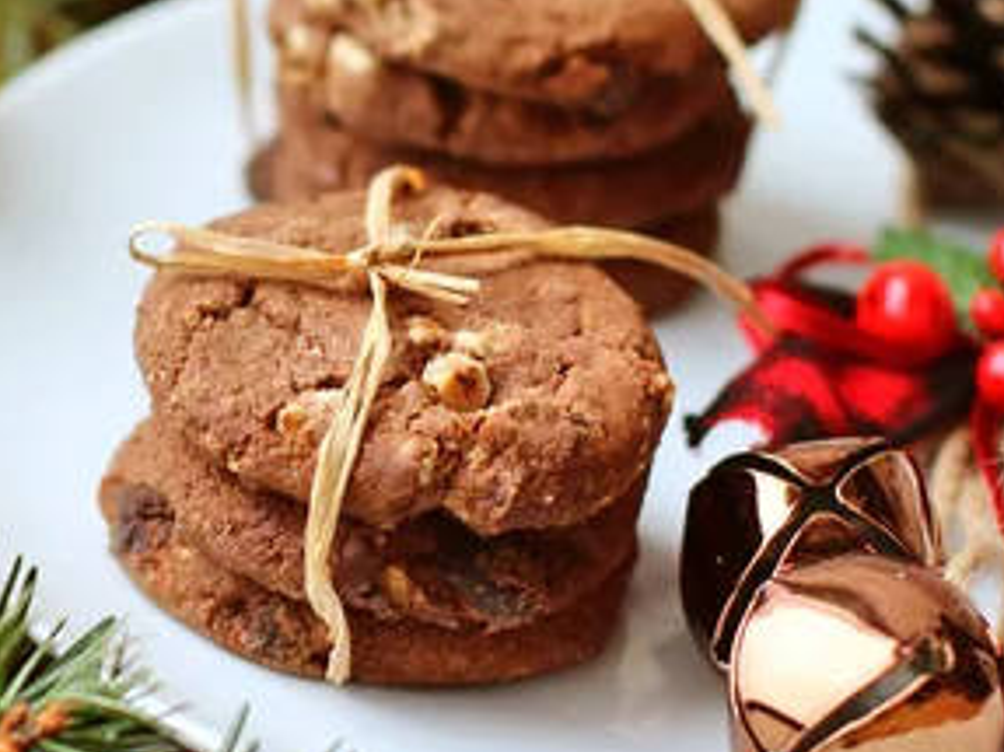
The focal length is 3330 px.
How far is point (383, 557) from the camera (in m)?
0.36
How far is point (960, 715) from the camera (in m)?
0.33
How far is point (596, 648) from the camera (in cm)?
36.9
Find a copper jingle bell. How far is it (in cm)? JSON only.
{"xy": [869, 704], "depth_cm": 32.8}
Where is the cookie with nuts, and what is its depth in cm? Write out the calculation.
Position in the image: (442, 393)
Edges: (134, 337), (666, 407)
Size in pixels = sqrt((666 - 134)^2 + (407 - 337)^2) = 537 px
Physical size: about 5.7 cm
Distance = focal length * physical size / size in pixels = 3330 * 5.7 / 537 = 35.3 cm
